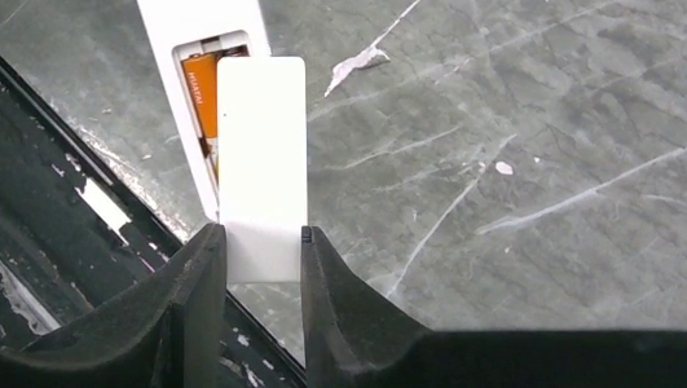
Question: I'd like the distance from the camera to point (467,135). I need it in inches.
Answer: 10.7 inches

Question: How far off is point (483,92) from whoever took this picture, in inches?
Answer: 10.6 inches

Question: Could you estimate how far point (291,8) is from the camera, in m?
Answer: 0.266 meters

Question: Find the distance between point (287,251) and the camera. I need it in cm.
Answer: 15.2 centimeters

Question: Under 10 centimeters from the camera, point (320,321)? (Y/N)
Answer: Y

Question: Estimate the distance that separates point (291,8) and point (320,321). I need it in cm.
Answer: 21.2 centimeters

